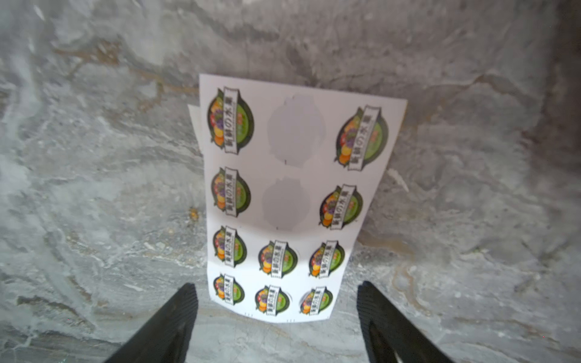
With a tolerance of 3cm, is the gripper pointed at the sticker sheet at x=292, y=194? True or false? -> False.
